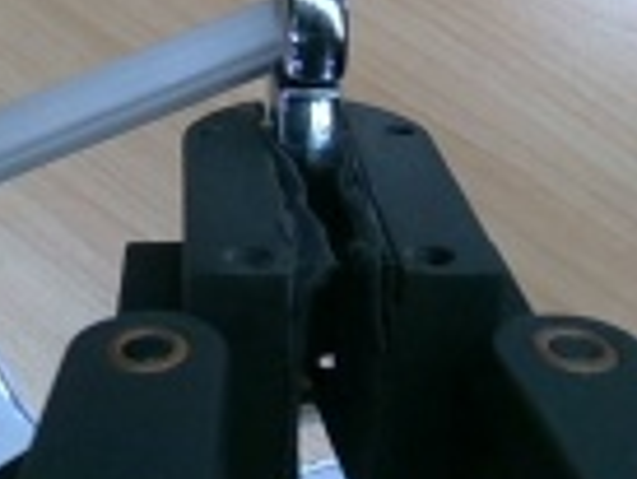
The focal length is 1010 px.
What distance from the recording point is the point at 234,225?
0.087m

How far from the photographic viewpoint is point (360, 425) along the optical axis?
8.7 centimetres

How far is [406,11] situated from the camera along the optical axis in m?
0.313

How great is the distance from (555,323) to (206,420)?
1.12 inches

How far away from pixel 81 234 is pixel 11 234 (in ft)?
0.058

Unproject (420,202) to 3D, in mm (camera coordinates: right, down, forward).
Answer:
(9, -3, 91)

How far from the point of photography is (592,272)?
11.60 inches

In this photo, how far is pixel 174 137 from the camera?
0.904ft

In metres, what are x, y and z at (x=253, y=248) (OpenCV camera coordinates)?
(-0.006, 0.001, 0.084)

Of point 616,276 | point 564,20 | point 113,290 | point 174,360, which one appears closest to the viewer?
point 174,360

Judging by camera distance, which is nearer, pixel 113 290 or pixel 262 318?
pixel 262 318

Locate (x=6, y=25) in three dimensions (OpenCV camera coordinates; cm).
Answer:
(-8.8, -6.0, 27.4)

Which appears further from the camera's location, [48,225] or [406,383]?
[48,225]

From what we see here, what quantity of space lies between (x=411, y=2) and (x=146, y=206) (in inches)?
4.34

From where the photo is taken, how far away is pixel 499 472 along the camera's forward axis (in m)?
0.078

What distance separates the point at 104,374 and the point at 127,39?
22.7 centimetres

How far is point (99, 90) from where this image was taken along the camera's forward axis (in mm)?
100

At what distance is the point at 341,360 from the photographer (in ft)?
0.301

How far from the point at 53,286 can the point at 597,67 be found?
18.2 centimetres

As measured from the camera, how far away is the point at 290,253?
84 mm

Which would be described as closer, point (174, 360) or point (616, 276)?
point (174, 360)

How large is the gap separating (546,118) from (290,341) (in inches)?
9.53

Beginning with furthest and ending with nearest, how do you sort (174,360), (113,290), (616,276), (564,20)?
(564,20) → (616,276) → (113,290) → (174,360)
